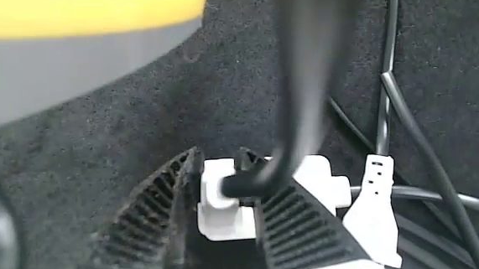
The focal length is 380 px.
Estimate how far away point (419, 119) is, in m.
0.162
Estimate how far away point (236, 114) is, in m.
0.169
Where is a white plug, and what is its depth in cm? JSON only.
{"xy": [369, 220], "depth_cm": 14.0}
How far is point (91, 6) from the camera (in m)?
0.064
